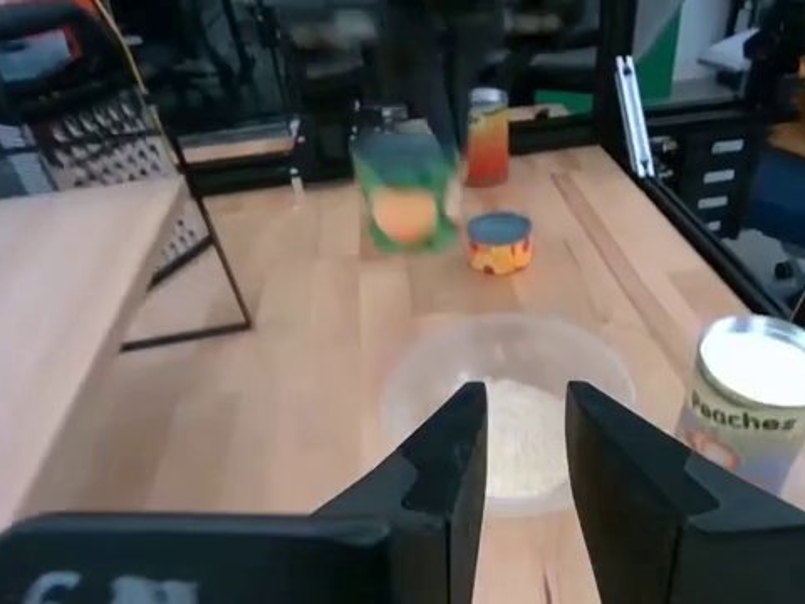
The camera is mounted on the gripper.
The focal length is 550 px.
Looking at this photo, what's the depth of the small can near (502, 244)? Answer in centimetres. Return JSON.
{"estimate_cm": 50.0}

